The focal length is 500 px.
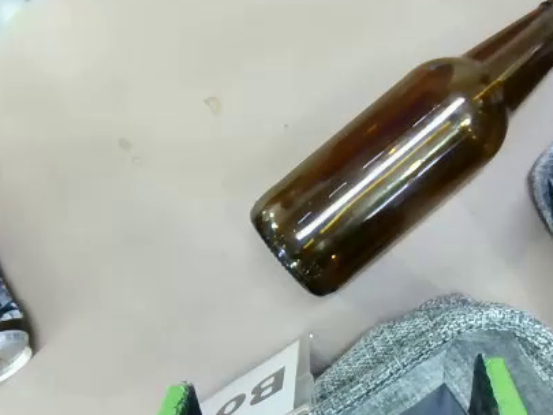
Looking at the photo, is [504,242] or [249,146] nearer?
[504,242]

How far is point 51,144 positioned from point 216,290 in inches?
5.87

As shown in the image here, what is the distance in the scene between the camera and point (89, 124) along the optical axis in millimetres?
294

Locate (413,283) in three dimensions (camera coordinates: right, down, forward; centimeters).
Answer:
(6.8, 3.6, 23.6)

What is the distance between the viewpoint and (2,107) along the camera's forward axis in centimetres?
31.6

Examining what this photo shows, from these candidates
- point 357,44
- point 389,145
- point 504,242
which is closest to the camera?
point 389,145

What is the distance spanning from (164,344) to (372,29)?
209mm

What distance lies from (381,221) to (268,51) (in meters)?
0.13

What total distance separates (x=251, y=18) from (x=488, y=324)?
0.711ft

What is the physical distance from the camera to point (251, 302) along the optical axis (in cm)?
25.1

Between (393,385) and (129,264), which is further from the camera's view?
(129,264)

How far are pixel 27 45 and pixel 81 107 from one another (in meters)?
0.08

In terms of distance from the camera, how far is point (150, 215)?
27.3cm

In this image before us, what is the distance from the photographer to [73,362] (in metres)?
0.27

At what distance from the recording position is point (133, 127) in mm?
286

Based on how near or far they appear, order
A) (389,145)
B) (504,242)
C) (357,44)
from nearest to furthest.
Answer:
(389,145), (504,242), (357,44)

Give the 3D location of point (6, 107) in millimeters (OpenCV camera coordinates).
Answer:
(-192, -76, 314)

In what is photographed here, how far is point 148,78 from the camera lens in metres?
0.29

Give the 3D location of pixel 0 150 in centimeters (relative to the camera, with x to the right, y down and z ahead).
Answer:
(-19.1, -4.3, 30.9)

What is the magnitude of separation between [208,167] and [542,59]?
18.2 cm

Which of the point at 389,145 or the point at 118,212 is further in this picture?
the point at 118,212

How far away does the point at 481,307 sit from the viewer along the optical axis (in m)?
0.15

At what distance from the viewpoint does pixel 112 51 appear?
0.30m
